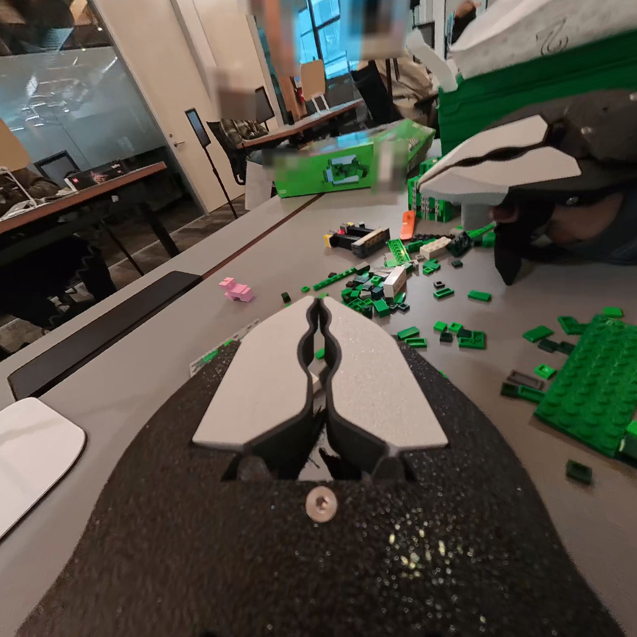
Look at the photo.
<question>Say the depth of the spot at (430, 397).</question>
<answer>3.0 inches</answer>
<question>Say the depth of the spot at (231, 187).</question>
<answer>163.3 inches</answer>
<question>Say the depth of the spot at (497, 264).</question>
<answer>8.9 inches</answer>
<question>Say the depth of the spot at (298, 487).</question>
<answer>2.0 inches</answer>
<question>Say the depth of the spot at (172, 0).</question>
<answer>122.9 inches</answer>
